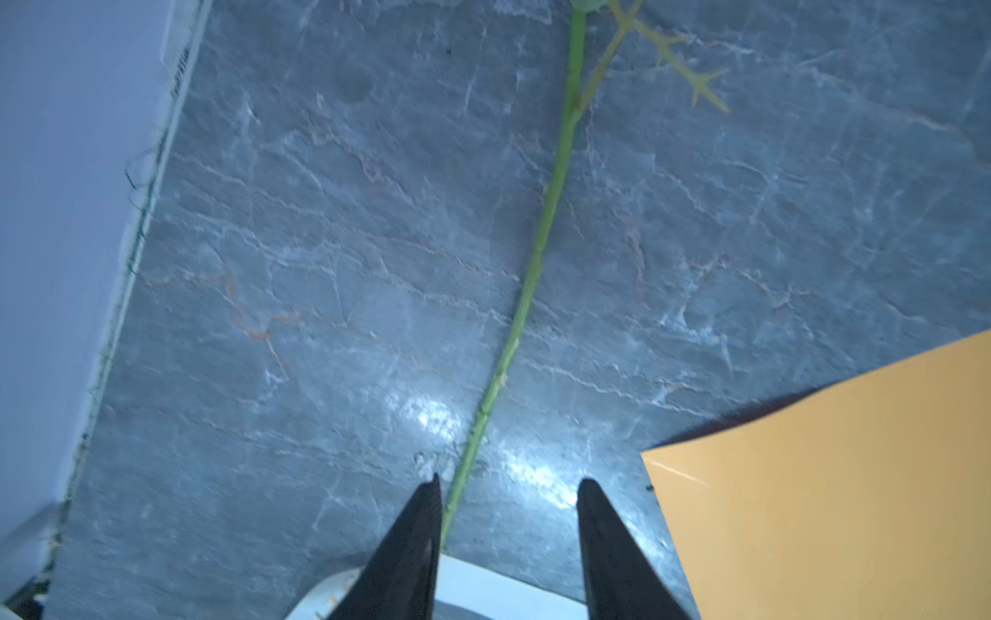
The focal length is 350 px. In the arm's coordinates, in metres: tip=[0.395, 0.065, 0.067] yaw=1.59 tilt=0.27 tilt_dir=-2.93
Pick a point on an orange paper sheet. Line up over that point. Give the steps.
Orange paper sheet: pixel (827, 507)
Where the gripper would land: (504, 403)
Gap right in the picture ≈ 0.141 m
Gap up in the picture ≈ -0.042 m
Picture right, in the arm's axes = (cos(yaw), sin(yaw)) = (cos(1.59), sin(1.59)) = (-0.019, 1.000)
Picture up, in the arm's axes = (-sin(yaw), cos(yaw)) = (-1.000, -0.019)
Move = gap right × picture right + gap up × picture up = 0.141 × (-0.019, 1.000) + (-0.042) × (-1.000, -0.019) = (0.039, 0.142) m
Target = tip + move = (0.395, 0.065) + (0.039, 0.142) = (0.434, 0.207) m
Length of the move = √(0.039² + 0.142²) = 0.147 m
Already lined up (within 0.02 m)? 0.147 ≥ 0.02, so no
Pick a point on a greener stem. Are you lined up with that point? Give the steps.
Greener stem: pixel (576, 48)
Where the gripper would land: (504, 403)
Gap right in the picture ≈ 0.025 m
Gap up in the picture ≈ 0.126 m
Picture right, in the arm's axes = (cos(yaw), sin(yaw)) = (cos(1.59), sin(1.59)) = (-0.019, 1.000)
Picture up, in the arm's axes = (-sin(yaw), cos(yaw)) = (-1.000, -0.019)
Move = gap right × picture right + gap up × picture up = 0.025 × (-0.019, 1.000) + 0.126 × (-1.000, -0.019) = (-0.126, 0.023) m
Target = tip + move = (0.395, 0.065) + (-0.126, 0.023) = (0.269, 0.088) m
Length of the move = √((-0.126)² + 0.023²) = 0.128 m
Lined up (within 0.02 m)? 0.128 ≥ 0.02, so no
